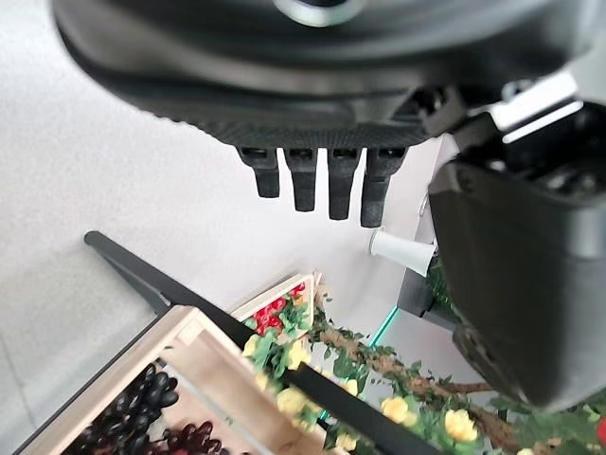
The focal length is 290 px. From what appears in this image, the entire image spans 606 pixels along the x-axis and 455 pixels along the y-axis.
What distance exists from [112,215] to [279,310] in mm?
611

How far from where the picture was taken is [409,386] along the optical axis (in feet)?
3.018

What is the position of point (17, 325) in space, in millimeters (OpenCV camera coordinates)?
(-539, 164, 503)

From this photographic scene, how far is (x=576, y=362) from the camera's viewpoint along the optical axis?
2.52 inches

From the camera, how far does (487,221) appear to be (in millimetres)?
62

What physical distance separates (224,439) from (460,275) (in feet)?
1.499

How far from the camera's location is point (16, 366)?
515mm

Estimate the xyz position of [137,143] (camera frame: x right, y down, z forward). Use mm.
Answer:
(-372, -186, 590)

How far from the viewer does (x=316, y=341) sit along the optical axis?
3.750 feet

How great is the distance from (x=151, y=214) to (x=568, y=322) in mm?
741

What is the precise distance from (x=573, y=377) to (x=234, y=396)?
1.417 ft

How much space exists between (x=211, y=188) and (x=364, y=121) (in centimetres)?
77.6

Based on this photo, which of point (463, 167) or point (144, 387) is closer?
point (463, 167)

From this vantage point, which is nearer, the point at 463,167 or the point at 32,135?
the point at 463,167

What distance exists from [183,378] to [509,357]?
409 millimetres

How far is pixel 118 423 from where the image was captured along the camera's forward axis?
311 millimetres

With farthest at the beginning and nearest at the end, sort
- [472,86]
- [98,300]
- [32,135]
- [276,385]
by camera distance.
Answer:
[98,300], [32,135], [276,385], [472,86]

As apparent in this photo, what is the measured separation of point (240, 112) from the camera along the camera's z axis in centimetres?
6.2

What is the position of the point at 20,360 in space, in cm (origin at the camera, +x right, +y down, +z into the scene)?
(-55.3, 23.5, 51.8)

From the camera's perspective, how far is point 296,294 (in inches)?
42.13

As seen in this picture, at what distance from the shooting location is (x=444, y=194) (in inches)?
2.76

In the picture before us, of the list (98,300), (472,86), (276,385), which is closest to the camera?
(472,86)

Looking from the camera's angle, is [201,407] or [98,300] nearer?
[201,407]
